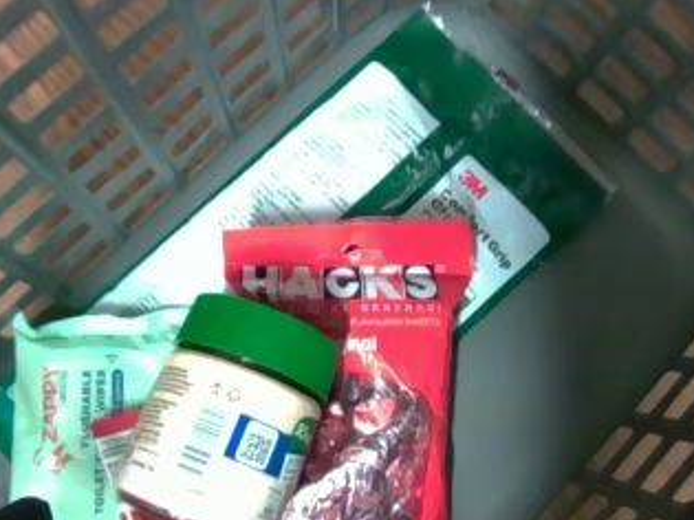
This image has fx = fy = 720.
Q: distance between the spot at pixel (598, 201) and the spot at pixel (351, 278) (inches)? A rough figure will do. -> about 6 in
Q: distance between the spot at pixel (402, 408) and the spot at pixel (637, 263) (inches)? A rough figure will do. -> about 6 in
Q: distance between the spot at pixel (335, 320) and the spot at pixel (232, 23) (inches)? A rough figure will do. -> about 5 in
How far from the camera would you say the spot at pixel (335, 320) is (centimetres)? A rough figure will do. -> about 32 cm
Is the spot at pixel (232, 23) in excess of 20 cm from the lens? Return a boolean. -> true
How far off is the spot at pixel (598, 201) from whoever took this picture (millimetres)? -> about 373 mm
